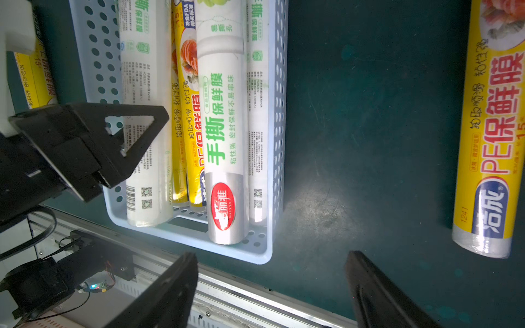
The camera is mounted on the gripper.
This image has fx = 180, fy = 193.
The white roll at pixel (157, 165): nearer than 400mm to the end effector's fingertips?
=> yep
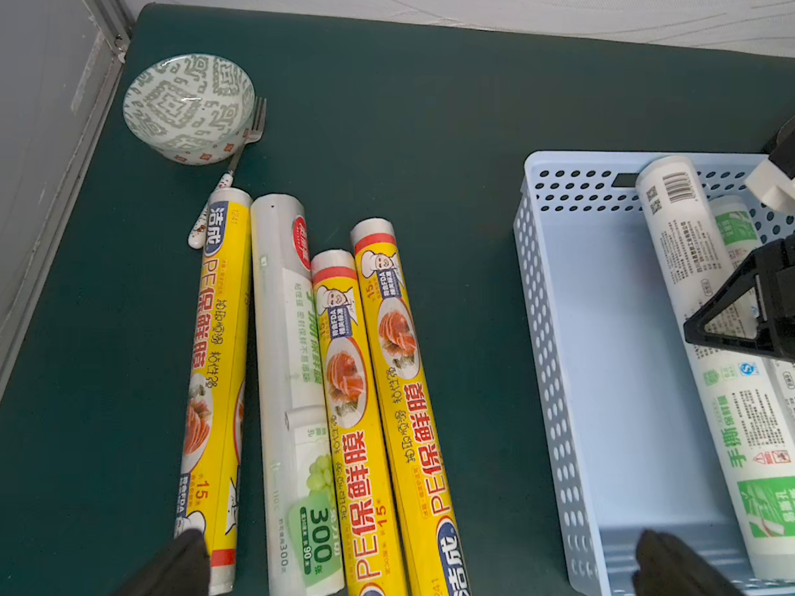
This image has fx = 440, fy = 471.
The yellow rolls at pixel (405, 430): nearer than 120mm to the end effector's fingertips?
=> nope
